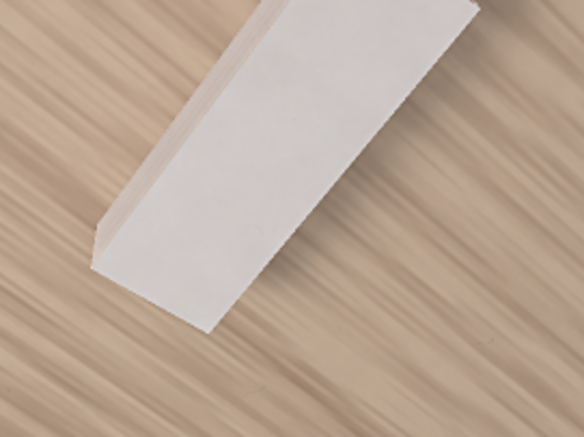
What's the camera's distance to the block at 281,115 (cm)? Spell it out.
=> Twenty-four centimetres
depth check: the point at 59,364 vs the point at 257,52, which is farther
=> The point at 59,364
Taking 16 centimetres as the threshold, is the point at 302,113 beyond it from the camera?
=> Yes
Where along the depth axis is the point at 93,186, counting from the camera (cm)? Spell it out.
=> Twenty-six centimetres
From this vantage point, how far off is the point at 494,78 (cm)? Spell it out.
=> Twenty-six centimetres
